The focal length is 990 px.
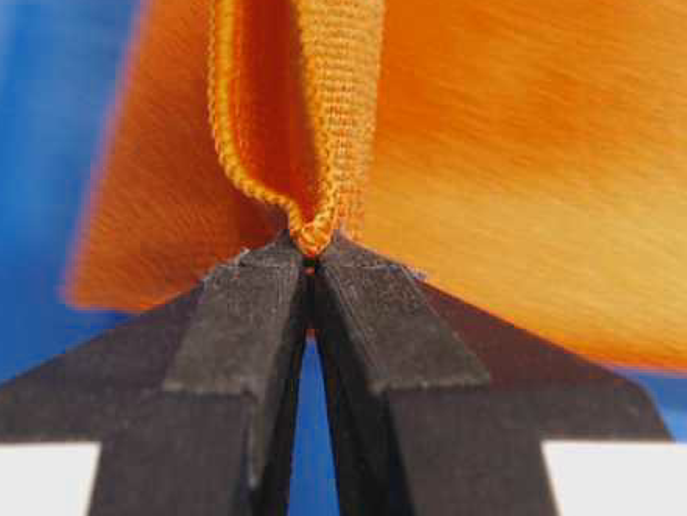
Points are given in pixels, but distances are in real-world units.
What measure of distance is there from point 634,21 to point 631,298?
0.06 meters

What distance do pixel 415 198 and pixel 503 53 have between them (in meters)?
0.04

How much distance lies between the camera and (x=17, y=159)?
24.1cm

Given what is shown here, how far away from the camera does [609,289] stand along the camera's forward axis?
212 millimetres

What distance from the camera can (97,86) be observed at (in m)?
0.24

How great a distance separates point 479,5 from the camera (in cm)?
22.7

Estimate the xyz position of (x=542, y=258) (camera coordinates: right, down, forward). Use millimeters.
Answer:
(42, 0, 214)

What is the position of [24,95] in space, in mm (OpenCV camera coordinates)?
(-81, -41, 245)

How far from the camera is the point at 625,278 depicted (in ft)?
0.70

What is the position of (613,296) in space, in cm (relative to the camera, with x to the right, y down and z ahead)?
(5.6, 0.8, 21.2)

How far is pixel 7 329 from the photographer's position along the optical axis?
0.755 ft

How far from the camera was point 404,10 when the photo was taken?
8.93 inches

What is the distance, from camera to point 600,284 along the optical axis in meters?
0.21

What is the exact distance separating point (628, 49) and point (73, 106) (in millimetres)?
133

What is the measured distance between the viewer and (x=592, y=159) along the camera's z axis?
218 millimetres

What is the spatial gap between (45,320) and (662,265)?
0.454 feet
